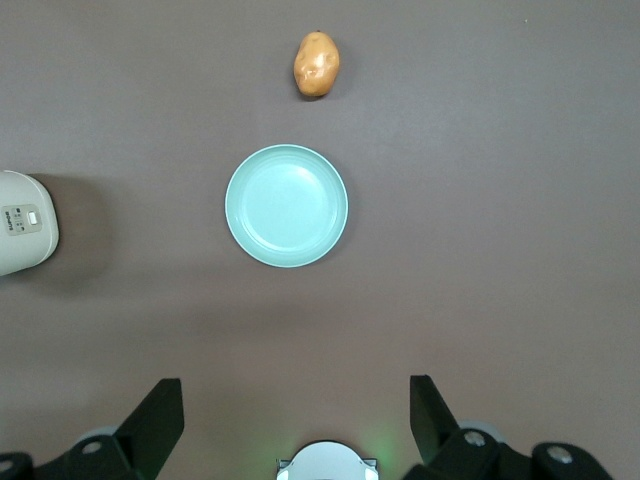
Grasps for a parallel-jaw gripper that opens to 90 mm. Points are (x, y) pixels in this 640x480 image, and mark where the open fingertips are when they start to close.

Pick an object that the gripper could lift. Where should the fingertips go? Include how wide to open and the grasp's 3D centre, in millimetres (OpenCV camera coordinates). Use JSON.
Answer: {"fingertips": [[291, 56], [343, 77]], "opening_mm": 85, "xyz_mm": [-11, -265, 586]}

